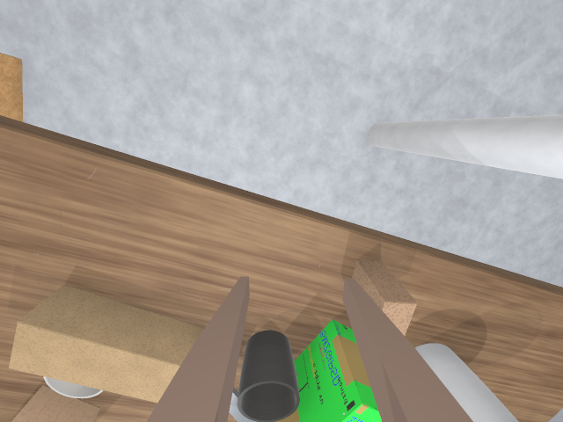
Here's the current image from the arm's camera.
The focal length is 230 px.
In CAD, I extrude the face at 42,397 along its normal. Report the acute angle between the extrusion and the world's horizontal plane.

0°

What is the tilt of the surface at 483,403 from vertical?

2°

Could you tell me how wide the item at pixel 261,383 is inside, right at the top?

2.1 inches

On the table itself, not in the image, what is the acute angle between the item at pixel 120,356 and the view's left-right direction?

27°

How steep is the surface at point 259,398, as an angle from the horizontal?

88°

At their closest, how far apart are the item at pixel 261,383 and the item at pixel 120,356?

0.3 inches

